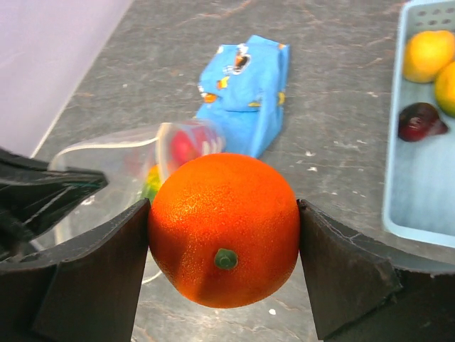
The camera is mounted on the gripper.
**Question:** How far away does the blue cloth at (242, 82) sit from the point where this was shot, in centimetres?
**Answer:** 44.8 cm

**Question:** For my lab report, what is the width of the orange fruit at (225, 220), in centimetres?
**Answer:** 6.8 cm

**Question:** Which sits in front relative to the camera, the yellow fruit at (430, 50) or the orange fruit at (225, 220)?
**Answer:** the orange fruit

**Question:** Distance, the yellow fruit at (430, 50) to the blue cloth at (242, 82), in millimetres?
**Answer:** 251 mm

